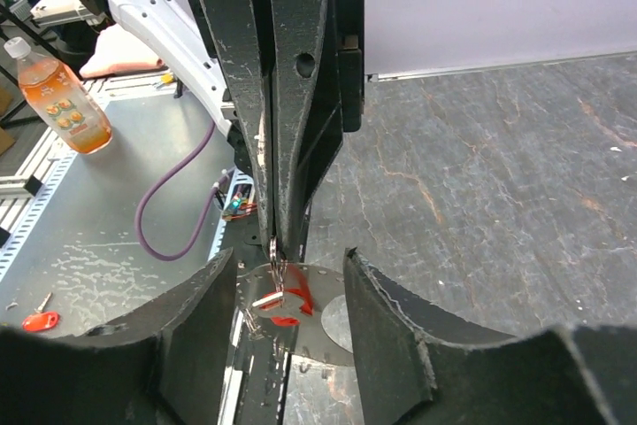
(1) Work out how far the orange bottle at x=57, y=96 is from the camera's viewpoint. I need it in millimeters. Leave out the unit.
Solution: 611
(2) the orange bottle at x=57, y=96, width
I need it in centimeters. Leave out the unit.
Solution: 8.5
